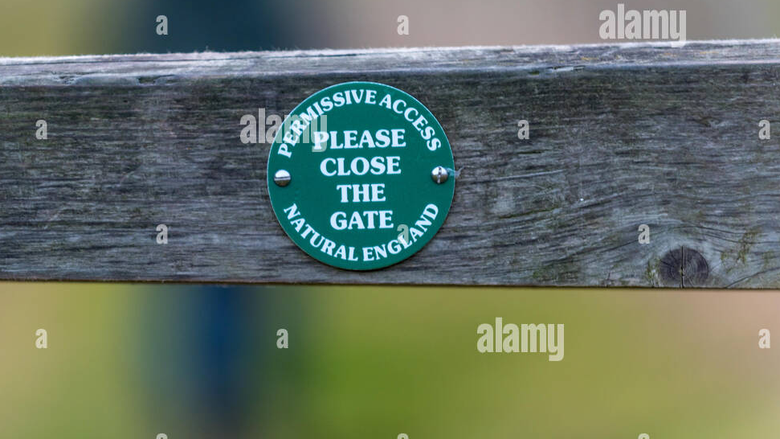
<question>Does the green circular sign near <361, 176> stretch wider than 6 centimetres?
[A] Yes
[B] No</question>
<answer>A</answer>
<question>Depth estimate for the green circular sign near <361, 176>, please.
[A] 95 centimetres
[B] 49 centimetres</question>
<answer>B</answer>
